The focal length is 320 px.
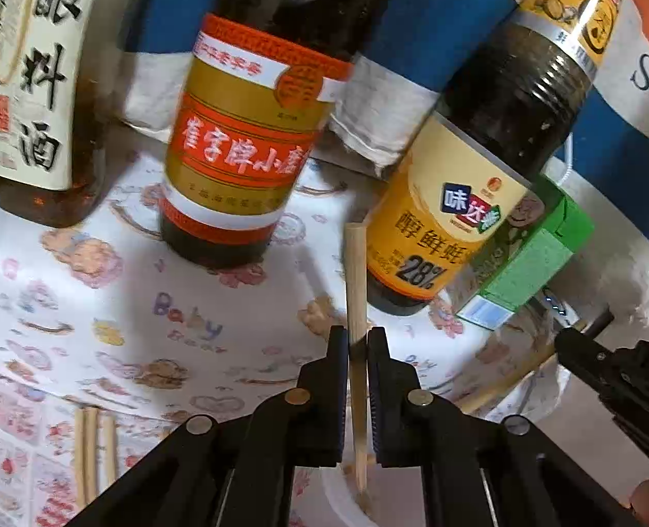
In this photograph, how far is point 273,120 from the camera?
9.7 centimetres

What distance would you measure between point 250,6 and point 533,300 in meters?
0.30

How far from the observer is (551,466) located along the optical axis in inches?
1.76

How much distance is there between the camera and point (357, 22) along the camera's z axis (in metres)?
0.08

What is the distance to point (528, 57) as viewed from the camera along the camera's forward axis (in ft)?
0.28

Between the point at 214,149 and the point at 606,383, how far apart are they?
0.22 m

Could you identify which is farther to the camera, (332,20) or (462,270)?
(462,270)

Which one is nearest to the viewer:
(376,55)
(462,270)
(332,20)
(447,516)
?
(447,516)

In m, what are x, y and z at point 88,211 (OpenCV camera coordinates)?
(-0.118, -0.024, 0.123)

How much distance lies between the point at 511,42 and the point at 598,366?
17.2cm

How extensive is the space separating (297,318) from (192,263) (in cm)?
5.5

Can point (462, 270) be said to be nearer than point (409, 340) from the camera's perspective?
No

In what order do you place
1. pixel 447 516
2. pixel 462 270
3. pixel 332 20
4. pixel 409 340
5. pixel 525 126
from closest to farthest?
pixel 447 516 → pixel 332 20 → pixel 525 126 → pixel 409 340 → pixel 462 270

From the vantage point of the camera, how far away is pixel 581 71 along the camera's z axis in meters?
0.08

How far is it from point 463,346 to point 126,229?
20.7 cm

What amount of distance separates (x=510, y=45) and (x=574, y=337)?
0.17 metres

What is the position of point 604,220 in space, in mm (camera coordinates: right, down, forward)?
(207, -31, 165)

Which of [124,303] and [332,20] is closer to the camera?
[332,20]

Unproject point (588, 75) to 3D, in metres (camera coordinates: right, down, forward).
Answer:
(0.110, -0.080, 0.080)

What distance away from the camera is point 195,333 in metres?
0.12

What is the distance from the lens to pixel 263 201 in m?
0.12

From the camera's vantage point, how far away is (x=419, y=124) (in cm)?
13.6

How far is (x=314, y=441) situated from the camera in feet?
0.22
